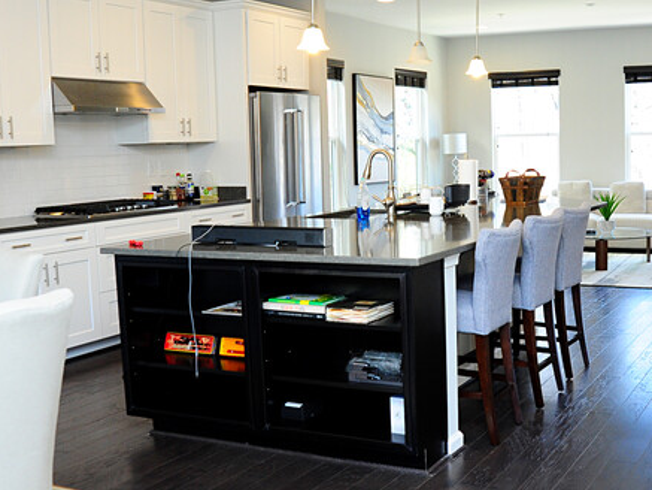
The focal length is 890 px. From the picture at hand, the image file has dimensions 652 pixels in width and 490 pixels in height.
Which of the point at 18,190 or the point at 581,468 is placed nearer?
the point at 581,468

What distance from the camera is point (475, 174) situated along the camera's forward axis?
6.43 m

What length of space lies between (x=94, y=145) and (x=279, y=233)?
3.15m

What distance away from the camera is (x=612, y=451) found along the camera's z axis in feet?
12.1

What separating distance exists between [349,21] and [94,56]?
421 centimetres

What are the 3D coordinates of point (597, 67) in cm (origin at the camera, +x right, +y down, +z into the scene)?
(350, -229, 1119)

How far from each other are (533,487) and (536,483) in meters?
0.05

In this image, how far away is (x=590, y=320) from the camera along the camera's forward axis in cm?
638

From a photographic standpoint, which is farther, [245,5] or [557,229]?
[245,5]

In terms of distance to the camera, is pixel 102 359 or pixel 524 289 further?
pixel 102 359

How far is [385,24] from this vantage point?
409 inches

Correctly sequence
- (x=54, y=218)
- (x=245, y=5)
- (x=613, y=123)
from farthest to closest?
(x=613, y=123) → (x=245, y=5) → (x=54, y=218)

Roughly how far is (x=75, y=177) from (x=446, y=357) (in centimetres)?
362

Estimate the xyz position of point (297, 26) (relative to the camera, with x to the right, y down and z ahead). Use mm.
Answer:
(-223, -1814, 7476)

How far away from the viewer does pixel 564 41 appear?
37.3ft

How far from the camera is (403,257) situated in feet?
10.9

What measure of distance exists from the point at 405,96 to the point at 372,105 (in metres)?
1.03

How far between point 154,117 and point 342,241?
314cm

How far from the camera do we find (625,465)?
3.53 meters

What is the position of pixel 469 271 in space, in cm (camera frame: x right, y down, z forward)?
(76, 14, 468)

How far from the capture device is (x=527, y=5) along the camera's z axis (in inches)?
354

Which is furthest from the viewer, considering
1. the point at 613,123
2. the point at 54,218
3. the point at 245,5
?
the point at 613,123

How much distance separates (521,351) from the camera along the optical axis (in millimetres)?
5178
